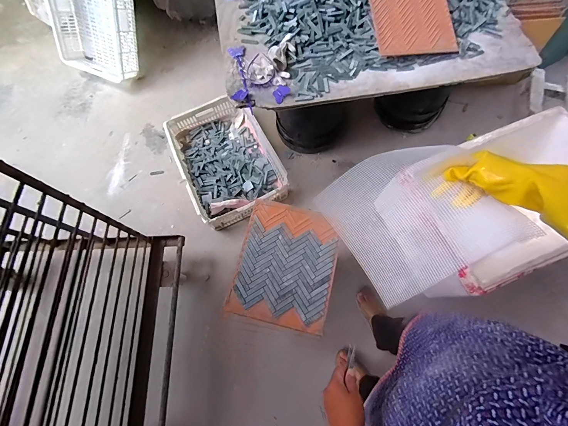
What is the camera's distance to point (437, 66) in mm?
939

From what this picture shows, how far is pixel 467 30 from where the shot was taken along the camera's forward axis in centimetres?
96.5

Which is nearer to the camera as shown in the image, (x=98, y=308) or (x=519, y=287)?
(x=98, y=308)

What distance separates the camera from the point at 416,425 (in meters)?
0.385

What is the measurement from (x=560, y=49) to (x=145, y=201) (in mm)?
2372

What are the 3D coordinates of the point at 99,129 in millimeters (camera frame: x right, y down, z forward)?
(-922, -418, 1356)

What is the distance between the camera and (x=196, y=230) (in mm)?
1207

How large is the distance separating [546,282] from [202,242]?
1.494 metres

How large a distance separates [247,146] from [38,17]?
1.307 meters

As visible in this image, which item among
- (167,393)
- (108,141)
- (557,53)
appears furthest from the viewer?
(557,53)

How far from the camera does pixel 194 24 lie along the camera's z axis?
156.9 centimetres

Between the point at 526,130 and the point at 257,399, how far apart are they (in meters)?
1.343

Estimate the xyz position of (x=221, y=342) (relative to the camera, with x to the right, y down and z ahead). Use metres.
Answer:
(-0.267, 0.554, 1.156)

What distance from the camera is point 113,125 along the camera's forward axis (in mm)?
1373

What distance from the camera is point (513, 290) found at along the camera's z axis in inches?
47.84

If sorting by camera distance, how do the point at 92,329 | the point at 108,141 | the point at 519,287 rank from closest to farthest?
the point at 92,329 → the point at 519,287 → the point at 108,141

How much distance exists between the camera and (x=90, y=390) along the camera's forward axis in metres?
0.729

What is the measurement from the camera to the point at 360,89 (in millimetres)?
922

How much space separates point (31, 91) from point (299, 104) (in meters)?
1.414

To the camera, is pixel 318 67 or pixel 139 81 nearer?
pixel 318 67

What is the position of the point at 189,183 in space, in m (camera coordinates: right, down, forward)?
(-0.424, -0.134, 1.217)

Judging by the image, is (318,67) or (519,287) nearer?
(318,67)

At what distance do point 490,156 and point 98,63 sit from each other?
1.765m
